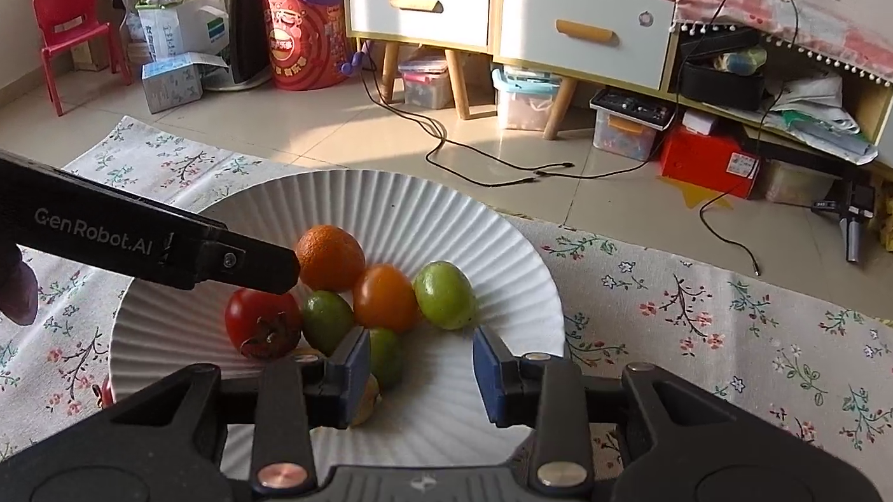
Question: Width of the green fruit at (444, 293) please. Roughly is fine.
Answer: 1 in

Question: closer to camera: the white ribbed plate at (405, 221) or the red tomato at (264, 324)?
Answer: the red tomato

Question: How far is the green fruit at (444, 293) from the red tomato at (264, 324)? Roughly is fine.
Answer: 3 in

